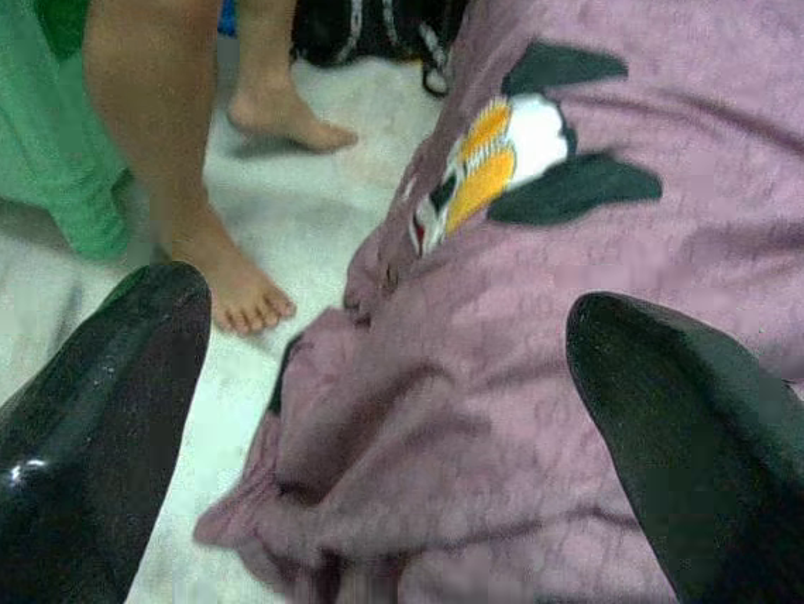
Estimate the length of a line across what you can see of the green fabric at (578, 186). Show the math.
Real size ≈ 9.7 cm
Edge pixels: (488, 209), (644, 170)
Size in pixels = √((644 - 488)² + (209 - 170)²) = 161 px
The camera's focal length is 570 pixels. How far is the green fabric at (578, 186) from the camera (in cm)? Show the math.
Distance from the camera = focal length · real size / size in pixels = 570 · 9.7 / 161 = 34.3 cm
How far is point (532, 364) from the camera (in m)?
0.257
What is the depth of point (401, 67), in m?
1.211
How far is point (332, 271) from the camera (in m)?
0.857
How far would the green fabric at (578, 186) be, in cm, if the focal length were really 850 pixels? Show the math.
Distance from the camera = focal length · real size / size in pixels = 850 · 9.7 / 161 = 51.2 cm
